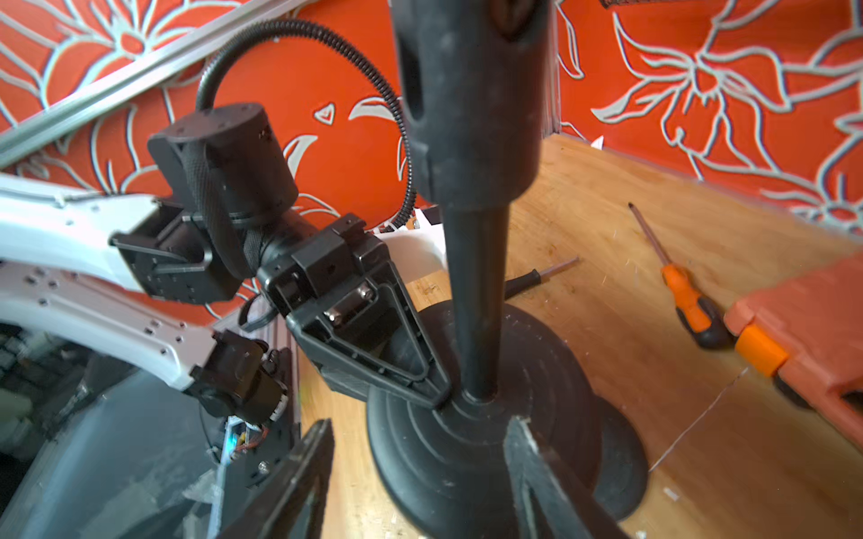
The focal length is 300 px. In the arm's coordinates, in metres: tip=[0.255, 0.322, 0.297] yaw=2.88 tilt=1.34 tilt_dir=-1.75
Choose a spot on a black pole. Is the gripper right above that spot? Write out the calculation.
Black pole: pixel (474, 231)
Spot straight below the gripper: (457, 478)
Gap right in the picture ≈ 0.031 m
Gap up in the picture ≈ 0.017 m
Picture right, in the arm's axes = (cos(yaw), sin(yaw)) = (cos(2.88), sin(2.88)) = (-0.966, 0.259)
Picture up, in the arm's axes = (-sin(yaw), cos(yaw)) = (-0.259, -0.966)
Move = gap right · picture right + gap up · picture up = 0.031 · (-0.966, 0.259) + 0.017 · (-0.259, -0.966) = (-0.034, -0.008) m
New position = tip + move = (0.255, 0.322) + (-0.034, -0.008) = (0.221, 0.314) m
Distance to move = √((-0.034)² + (-0.008)²) = 0.035 m
Lined up (within 0.02 m)? 0.035 ≥ 0.02, so no
